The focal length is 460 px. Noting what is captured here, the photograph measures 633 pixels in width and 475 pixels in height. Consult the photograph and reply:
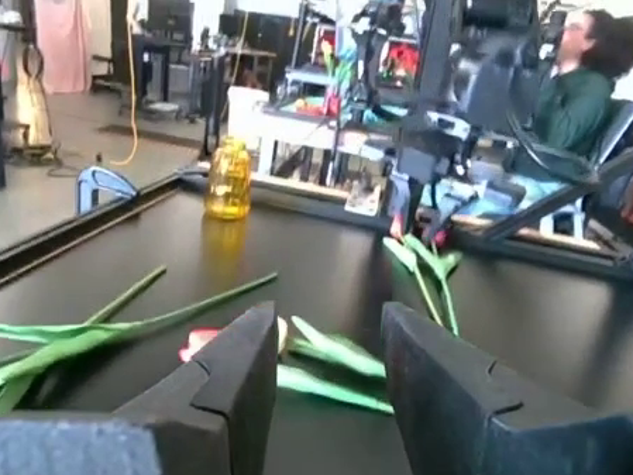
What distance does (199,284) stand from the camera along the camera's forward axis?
46.6cm

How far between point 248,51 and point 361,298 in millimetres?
4867

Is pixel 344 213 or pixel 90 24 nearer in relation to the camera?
pixel 344 213

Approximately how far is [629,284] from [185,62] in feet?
18.057

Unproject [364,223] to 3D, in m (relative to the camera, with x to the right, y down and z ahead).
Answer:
(0.074, -0.022, 0.722)

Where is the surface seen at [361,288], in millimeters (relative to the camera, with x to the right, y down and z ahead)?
(50, 57, 519)

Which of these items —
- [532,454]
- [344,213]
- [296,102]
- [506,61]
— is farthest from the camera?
[296,102]

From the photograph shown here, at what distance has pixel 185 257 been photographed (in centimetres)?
52.1

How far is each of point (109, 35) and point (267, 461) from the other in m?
6.243

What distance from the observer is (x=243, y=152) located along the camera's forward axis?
0.639m

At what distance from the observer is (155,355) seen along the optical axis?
0.351 m

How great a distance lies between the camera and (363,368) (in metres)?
0.361

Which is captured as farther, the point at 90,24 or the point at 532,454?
the point at 90,24

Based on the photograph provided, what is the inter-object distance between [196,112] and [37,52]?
1.886 meters

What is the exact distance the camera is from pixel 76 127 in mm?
4731

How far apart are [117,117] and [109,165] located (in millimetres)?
1931

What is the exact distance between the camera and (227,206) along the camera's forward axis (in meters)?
0.642

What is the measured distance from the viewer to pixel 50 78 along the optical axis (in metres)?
5.098

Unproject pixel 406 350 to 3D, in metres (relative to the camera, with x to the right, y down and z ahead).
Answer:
(0.017, 0.022, 0.088)

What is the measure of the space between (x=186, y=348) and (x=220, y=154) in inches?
13.26

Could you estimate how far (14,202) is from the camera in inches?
107.55

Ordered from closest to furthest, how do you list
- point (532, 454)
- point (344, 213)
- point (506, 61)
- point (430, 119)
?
point (532, 454), point (506, 61), point (430, 119), point (344, 213)

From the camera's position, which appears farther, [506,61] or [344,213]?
[344,213]
